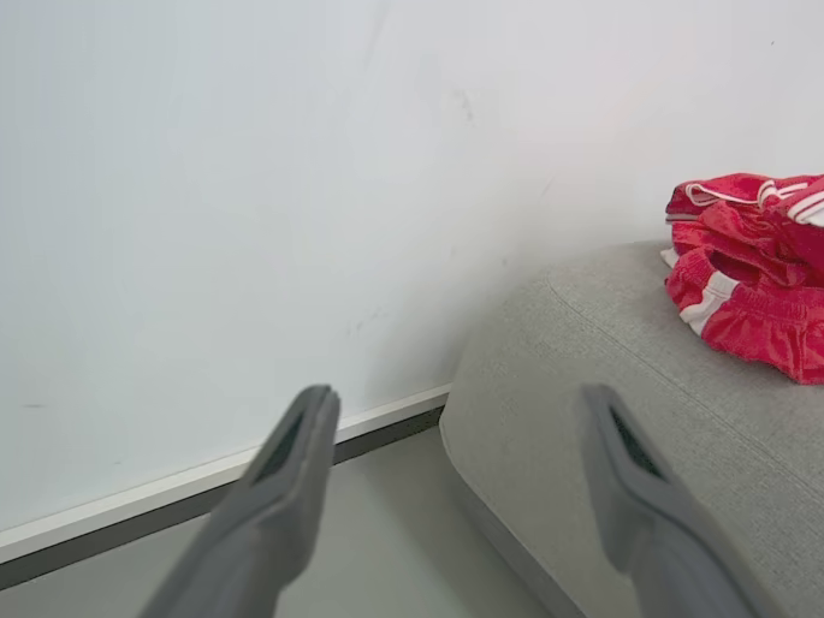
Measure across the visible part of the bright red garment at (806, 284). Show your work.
Actual size ~ 15.6 cm
Edge pixels: (806, 177), (806, 382)
Size in the image = 382 - 177 = 205 px
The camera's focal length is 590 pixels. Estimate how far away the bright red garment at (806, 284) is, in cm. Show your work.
Distance = focal length * actual size / size in the image = 590 * 15.6 / 205 = 44.9 cm
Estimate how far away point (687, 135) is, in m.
0.808
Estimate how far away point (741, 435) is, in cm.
42.6
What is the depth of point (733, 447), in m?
0.424
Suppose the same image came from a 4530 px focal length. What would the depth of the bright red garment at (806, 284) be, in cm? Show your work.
Distance = focal length * actual size / size in the image = 4530 * 15.6 / 205 = 344.7 cm
